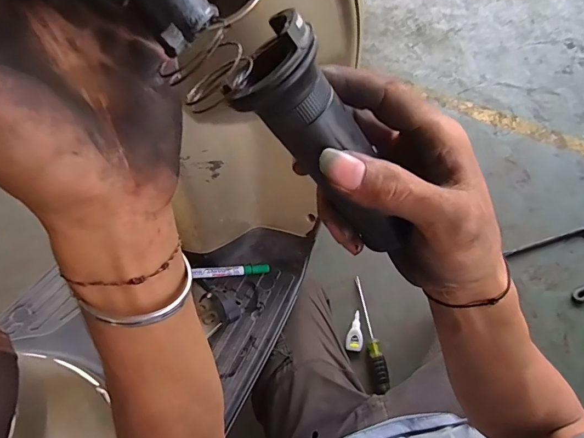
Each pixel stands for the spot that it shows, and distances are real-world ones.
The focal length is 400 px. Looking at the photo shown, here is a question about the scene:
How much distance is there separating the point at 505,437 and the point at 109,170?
1.258 feet

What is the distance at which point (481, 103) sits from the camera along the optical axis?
3.655ft

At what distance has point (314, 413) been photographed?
57.5 cm

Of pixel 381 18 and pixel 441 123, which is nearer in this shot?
pixel 441 123

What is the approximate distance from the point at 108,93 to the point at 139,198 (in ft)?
0.140

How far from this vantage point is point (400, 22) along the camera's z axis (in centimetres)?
128.0

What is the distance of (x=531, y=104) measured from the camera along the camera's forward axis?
1.086m

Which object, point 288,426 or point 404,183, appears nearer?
point 404,183

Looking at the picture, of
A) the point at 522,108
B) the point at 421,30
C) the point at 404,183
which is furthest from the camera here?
the point at 421,30

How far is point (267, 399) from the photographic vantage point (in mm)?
639

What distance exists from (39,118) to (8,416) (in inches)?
12.44

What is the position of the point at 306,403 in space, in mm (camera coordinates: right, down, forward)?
(22, 279, 587)

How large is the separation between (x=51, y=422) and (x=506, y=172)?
1.050 meters

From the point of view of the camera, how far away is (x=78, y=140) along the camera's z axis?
0.142 m

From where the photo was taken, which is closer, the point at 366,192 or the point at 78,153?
the point at 78,153

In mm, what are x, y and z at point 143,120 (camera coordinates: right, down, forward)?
(-62, -41, 174)

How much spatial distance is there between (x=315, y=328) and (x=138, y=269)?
54.6 centimetres

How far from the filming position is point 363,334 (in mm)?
862

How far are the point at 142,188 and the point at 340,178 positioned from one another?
3.31 inches

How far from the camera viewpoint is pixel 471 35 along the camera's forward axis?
1.233m

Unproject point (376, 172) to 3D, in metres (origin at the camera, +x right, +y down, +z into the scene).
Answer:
(0.037, -0.020, 0.176)

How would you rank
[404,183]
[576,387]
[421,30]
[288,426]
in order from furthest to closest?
[421,30] → [576,387] → [288,426] → [404,183]

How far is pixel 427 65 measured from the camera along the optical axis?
3.923 ft
